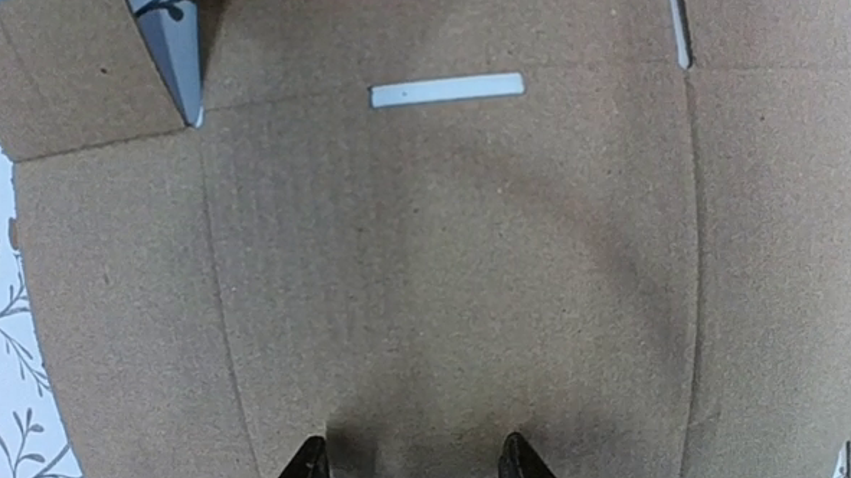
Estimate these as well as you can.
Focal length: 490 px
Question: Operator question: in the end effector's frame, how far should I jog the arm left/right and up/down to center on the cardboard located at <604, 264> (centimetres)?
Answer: To center the cardboard located at <604, 264> on the tool axis, the gripper moves 3.9cm to the right and 3.5cm up.

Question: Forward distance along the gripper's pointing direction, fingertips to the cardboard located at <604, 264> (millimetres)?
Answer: Roughly 17mm.

